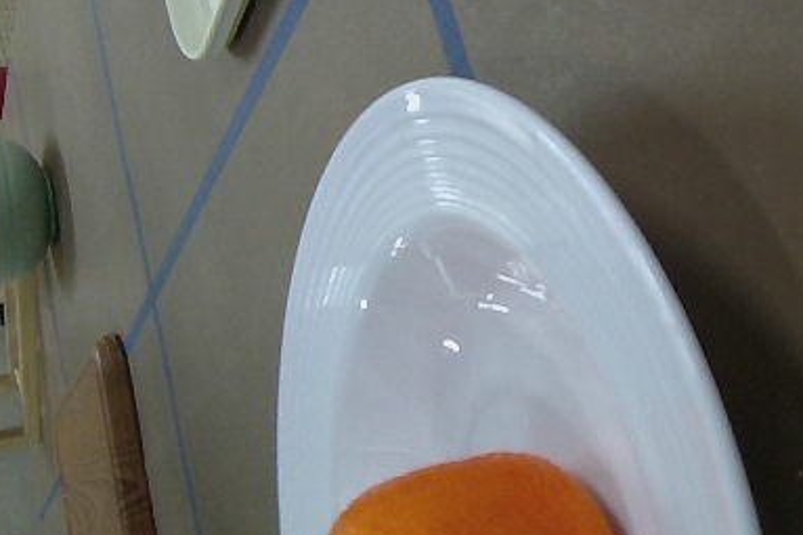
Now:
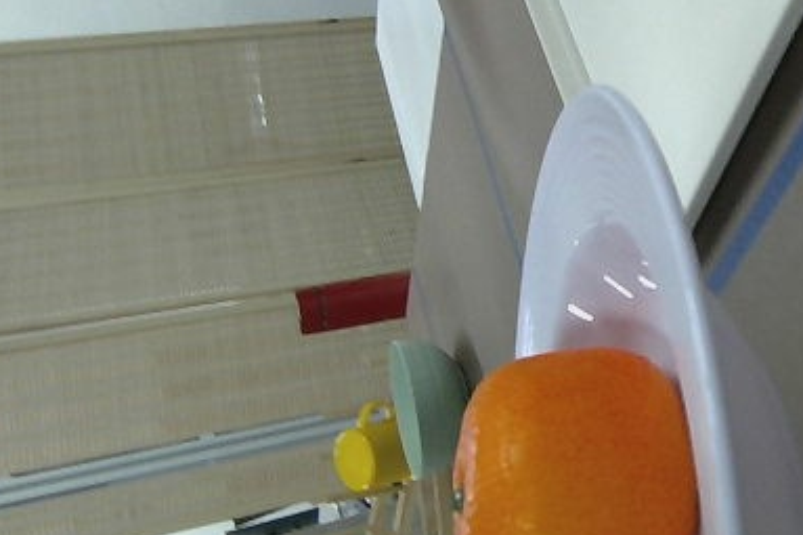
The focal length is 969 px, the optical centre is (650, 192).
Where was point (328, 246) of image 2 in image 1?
out of view
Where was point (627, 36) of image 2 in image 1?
out of view
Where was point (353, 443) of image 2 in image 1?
out of view
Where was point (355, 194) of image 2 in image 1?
out of view
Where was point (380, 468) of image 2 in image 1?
out of view
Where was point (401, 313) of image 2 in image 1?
out of view
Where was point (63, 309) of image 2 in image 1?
out of view
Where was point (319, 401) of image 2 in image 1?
out of view
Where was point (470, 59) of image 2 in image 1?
out of view
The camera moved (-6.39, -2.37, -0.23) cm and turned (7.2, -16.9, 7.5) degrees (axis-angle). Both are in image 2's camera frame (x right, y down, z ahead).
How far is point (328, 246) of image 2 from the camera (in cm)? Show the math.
Same point in image 1: out of view, so can't triangulate
Depth by eye ≈ 217.5 cm
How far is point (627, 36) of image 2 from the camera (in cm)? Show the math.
Same point in image 1: out of view, so can't triangulate
Depth by eye ≈ 45.4 cm
